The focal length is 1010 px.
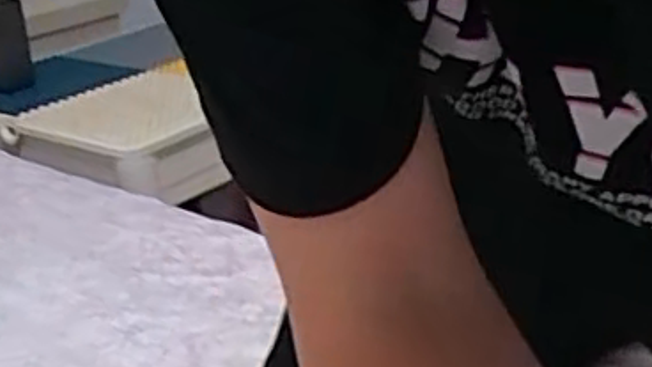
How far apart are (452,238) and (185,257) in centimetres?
61.7

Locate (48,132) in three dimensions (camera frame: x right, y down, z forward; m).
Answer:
(-0.374, -0.069, 1.336)

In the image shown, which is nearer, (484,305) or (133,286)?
(484,305)

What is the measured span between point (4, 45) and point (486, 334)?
129.5 cm

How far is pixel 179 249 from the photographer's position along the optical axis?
91.7 centimetres

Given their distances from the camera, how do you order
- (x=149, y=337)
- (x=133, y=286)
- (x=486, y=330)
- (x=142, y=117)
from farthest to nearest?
(x=142, y=117)
(x=133, y=286)
(x=149, y=337)
(x=486, y=330)

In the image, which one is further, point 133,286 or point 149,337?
point 133,286

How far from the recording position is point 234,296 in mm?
831

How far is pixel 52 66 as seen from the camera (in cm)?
153.1

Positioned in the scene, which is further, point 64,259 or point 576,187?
point 64,259

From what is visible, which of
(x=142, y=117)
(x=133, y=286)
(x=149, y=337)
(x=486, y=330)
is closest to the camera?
(x=486, y=330)

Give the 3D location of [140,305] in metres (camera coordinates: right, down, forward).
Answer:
(-0.154, 0.102, 0.834)

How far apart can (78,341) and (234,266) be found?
6.18 inches

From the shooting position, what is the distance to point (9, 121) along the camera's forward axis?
52.25 inches

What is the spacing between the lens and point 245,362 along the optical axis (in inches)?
29.21

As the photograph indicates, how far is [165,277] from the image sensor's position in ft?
2.867

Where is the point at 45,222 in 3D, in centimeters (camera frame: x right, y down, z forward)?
(-28.1, 4.0, 99.4)

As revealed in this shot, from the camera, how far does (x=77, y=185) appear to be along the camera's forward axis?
1.078 m

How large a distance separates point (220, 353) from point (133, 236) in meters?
0.236

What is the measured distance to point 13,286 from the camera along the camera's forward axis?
864mm

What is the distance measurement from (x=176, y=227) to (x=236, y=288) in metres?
0.145

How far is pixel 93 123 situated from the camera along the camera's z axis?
1.365 metres

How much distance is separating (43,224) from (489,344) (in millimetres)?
762
